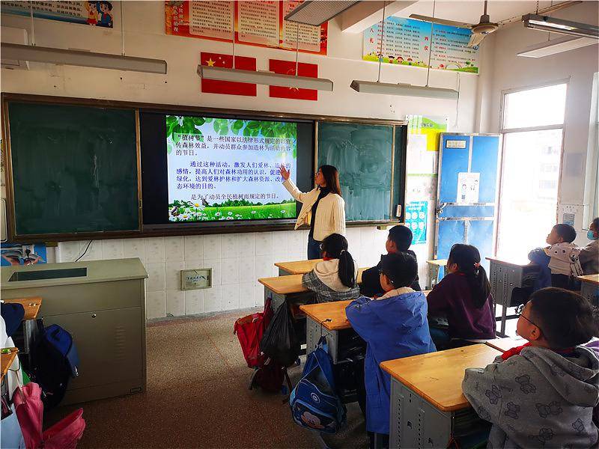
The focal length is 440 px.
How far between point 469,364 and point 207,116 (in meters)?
3.30

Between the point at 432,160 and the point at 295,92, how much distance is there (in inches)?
77.6

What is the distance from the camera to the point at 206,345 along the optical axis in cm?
368

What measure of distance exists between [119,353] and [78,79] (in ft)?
7.85

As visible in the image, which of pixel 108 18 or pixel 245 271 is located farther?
pixel 245 271

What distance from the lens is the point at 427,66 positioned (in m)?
5.26

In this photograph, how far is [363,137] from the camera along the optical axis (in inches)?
195

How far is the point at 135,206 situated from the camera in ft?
13.1

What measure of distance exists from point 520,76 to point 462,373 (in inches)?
185

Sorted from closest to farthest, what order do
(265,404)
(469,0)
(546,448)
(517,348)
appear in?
1. (546,448)
2. (517,348)
3. (265,404)
4. (469,0)

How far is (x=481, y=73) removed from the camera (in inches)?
218

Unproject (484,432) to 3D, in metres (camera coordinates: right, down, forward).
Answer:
(0.73, 0.82, 1.72)

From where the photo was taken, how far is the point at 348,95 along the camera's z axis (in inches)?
191

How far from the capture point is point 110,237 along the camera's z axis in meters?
3.93

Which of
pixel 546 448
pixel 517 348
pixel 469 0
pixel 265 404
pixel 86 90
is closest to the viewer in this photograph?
pixel 546 448

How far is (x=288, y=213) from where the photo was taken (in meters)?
4.69

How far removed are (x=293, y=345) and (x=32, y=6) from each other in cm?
339

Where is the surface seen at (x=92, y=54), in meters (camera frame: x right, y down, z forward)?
(-1.44, -1.18, 3.02)

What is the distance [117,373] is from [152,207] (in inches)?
68.2

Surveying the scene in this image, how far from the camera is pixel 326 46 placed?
4.64m

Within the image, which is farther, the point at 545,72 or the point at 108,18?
the point at 545,72

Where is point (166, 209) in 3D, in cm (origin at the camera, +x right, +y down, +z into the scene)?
(-126, -15, 413)
